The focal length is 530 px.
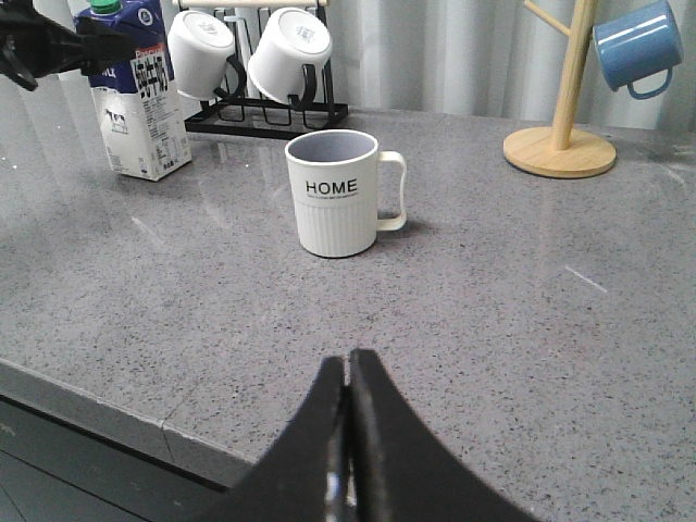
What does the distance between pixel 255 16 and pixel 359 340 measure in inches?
23.16

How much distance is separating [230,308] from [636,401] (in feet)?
0.956

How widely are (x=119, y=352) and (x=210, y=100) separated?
21.07 inches

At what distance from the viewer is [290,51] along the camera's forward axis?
25.82 inches

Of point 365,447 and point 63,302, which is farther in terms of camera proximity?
point 63,302

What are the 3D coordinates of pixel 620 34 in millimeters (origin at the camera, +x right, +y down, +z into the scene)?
(237, -191, 476)

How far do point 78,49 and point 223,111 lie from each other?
33.6 centimetres

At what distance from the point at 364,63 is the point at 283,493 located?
786mm

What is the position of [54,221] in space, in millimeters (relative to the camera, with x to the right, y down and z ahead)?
(-332, -32, 599)

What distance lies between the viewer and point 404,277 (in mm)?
444

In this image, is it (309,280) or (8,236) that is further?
(8,236)

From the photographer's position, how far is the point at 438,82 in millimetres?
772

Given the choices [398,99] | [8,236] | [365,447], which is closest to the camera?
[365,447]

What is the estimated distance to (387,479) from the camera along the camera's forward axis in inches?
2.74

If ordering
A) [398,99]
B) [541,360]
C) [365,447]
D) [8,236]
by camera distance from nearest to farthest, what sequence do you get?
1. [365,447]
2. [541,360]
3. [8,236]
4. [398,99]

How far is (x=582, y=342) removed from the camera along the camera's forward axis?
1.195 ft

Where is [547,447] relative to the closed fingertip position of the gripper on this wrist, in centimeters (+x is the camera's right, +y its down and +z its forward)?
(10.7, 7.8, 18.0)

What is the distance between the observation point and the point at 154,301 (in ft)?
1.457

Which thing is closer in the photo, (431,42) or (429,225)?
(429,225)

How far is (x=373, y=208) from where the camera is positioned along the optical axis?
1.525 feet

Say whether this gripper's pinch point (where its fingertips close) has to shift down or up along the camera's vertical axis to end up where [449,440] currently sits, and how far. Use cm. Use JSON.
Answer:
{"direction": "down", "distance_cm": 7.7}

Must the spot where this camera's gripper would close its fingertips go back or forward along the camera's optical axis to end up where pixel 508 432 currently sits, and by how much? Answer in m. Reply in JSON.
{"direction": "forward", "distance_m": 0.190}

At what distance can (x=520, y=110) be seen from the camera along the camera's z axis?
2.406 ft

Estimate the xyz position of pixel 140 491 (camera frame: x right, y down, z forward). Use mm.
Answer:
(-151, 173, 385)

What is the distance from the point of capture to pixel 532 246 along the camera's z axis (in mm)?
468

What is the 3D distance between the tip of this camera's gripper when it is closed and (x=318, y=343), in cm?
27.0

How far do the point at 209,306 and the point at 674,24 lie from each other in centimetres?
46.2
